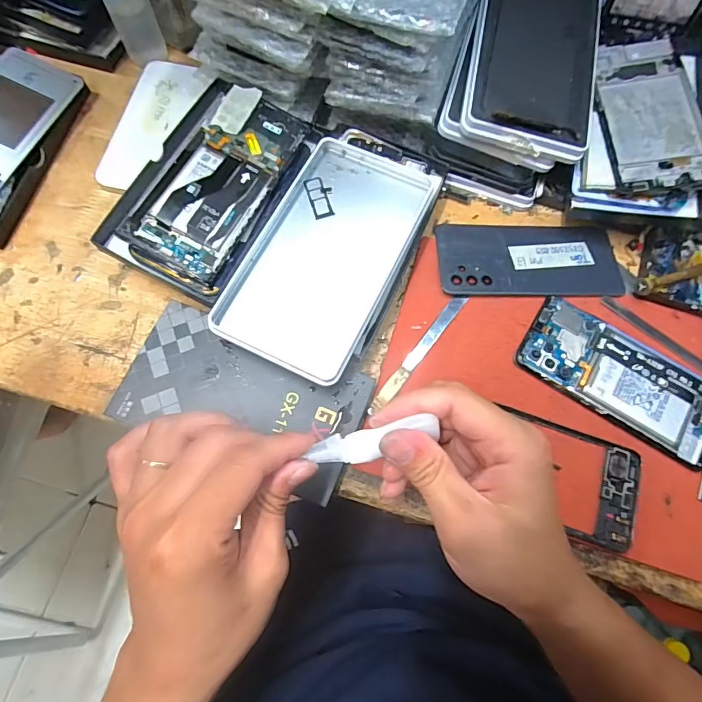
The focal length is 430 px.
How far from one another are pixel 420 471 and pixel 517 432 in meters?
0.051

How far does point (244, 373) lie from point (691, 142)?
0.386 metres

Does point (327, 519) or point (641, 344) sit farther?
point (327, 519)

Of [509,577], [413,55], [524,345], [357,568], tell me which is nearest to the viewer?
[509,577]

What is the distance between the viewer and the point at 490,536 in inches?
7.87

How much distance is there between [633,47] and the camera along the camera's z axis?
36.3 centimetres

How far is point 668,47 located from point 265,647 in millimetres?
630

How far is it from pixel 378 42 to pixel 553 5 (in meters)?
0.175

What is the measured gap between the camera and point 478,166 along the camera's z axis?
371mm

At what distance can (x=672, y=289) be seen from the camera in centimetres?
36.3

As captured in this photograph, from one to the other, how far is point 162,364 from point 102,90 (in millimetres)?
275

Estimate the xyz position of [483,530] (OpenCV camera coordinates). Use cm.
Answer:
(6.2, 8.4, 20.1)

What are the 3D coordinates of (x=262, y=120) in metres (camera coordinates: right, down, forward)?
(-0.071, -0.185, 0.346)

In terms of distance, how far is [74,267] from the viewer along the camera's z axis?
347 mm

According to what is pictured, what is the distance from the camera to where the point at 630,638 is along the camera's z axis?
0.222 meters

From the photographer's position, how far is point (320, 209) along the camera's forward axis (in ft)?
1.102

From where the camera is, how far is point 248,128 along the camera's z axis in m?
0.343

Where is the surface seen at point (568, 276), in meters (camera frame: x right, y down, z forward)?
(0.184, -0.062, 0.364)

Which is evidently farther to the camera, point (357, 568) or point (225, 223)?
point (357, 568)

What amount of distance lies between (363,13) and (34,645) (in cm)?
84.1

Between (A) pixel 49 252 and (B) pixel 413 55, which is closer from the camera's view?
(B) pixel 413 55

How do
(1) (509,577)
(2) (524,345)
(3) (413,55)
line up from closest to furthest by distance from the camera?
(1) (509,577)
(3) (413,55)
(2) (524,345)

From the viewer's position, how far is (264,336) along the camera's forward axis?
30.2 cm
